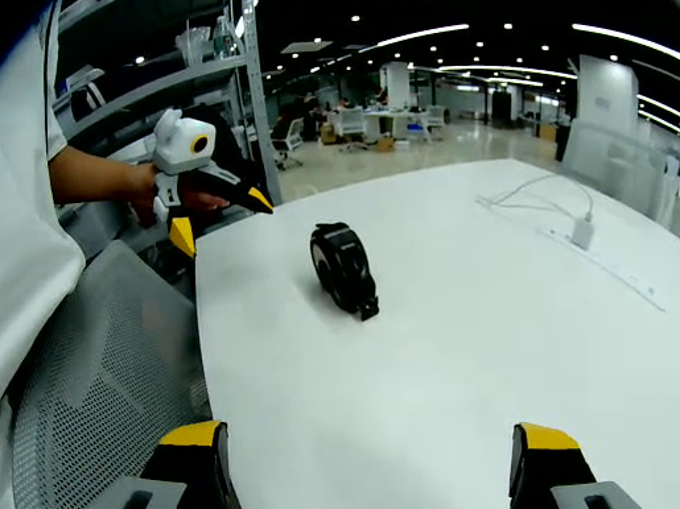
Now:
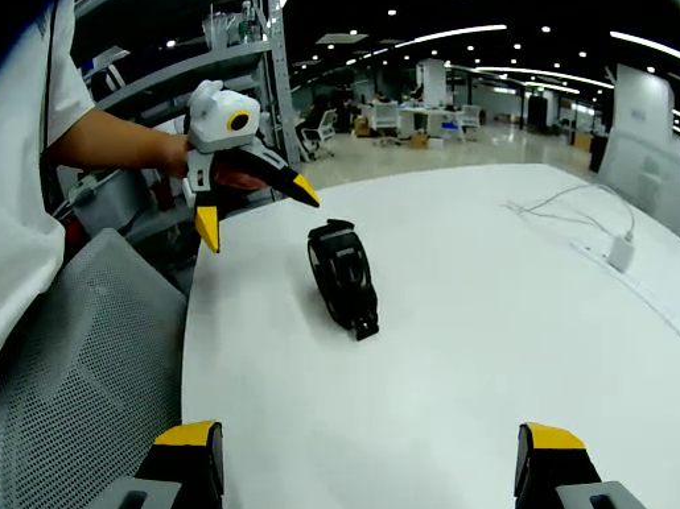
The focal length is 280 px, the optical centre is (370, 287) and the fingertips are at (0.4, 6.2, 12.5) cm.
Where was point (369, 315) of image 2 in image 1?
[370, 299]
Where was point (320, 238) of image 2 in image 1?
[324, 236]
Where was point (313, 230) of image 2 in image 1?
[316, 230]
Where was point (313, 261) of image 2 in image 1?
[317, 258]
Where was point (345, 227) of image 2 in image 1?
[342, 227]
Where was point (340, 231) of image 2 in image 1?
[339, 230]
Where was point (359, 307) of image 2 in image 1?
[362, 293]
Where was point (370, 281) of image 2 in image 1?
[368, 271]
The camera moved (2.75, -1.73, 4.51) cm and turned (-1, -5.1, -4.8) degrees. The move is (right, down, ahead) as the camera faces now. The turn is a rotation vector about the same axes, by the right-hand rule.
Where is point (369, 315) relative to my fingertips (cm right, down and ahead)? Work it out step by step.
Match in image 1: (370, 299)
Lens distortion: small
Without the rotation = (370, 299) rotated by (1, 5.1, 4.8) degrees = (394, 295)
Shift in x = 394 - 369 = 25 px
Pixels from centre = 394 - 370 = 24 px
Depth = (focal length · move right - pixels from centre · move ahead) / shift = (280 · 2.75 - 24 · 4.51) / 25 = (770 - 108.24) / 25 = 661.76 / 25 = 26.5 cm
Right of the camera = (x - centre x) · depth / focal length = (369 - 370) · 26.5 / 280 = -0.1 cm
Down from the camera = (y - centre y) · depth / focal length = (315 - 287) · 26.5 / 280 = 2.6 cm
Offset = (right, down, depth) - fingertips = (-0.1, 2.6, 26.5) - (0.4, 6.2, 12.5) = (-0.5, -3.6, 14.0) cm
If I closed now, would that point be between the fingertips? no
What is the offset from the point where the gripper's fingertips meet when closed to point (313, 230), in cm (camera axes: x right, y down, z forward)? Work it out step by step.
Match in image 1: (316, 230)
Lens distortion: small
Without the rotation = (316, 230) rotated by (1, 5.1, 4.8) degrees = (346, 222)
Shift in x = 346 - 313 = 33 px
Pixels from centre = 346 - 370 = -24 px
Depth = (focal length · move right - pixels from centre · move ahead) / shift = (280 · 2.75 - (-24) · 4.51) / 33 = (770 - (-108.24)) / 33 = 878.24 / 33 = 26.6 cm
Right of the camera ≈ -5.6 cm
Down from the camera ≈ -5.7 cm
Offset = (right, down, depth) - fingertips = (-5.6, -5.7, 26.6) - (0.4, 6.2, 12.5) = (-6.0, -11.9, 14.1) cm
If I closed now, would that point be between the fingertips? no
